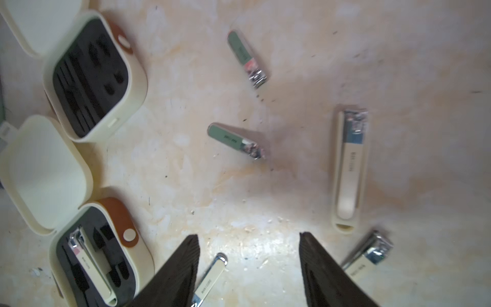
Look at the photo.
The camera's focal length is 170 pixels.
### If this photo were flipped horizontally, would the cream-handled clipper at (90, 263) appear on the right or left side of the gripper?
right

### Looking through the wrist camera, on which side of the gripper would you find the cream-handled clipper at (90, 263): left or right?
left

